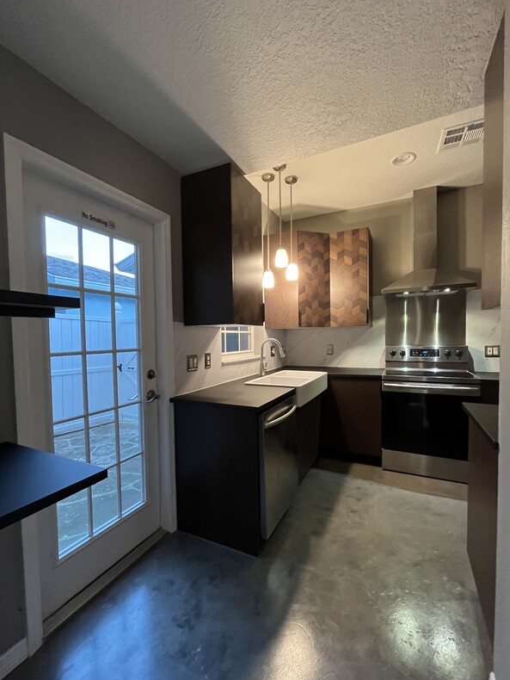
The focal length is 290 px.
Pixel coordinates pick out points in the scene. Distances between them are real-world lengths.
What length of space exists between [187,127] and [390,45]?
1.02 metres

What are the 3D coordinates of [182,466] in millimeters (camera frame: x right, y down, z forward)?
(-490, 854, 1937)

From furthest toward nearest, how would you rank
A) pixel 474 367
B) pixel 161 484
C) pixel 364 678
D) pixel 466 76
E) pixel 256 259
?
pixel 474 367 → pixel 256 259 → pixel 161 484 → pixel 466 76 → pixel 364 678

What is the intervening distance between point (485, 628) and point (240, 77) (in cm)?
269

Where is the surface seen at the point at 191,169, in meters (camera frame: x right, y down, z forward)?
(-0.45, -1.18, 2.07)

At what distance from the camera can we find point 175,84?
1.39 m

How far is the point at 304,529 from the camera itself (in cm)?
196

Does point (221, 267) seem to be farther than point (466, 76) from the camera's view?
Yes

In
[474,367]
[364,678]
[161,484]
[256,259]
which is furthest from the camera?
[474,367]

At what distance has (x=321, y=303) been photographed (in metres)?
3.23

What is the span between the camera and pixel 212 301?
6.61 ft

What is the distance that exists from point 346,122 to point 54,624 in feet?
9.45

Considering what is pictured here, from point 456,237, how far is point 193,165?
104 inches

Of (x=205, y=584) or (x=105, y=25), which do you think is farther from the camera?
(x=205, y=584)

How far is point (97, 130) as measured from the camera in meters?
1.56

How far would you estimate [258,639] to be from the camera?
1.22 meters

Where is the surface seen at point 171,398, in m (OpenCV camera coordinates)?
(-0.56, 0.40, 1.95)

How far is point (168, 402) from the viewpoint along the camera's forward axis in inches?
76.6

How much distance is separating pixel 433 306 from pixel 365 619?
104 inches

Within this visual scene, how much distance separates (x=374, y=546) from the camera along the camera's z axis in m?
1.80

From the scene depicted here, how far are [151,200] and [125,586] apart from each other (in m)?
2.22

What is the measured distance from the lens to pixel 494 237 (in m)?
1.21
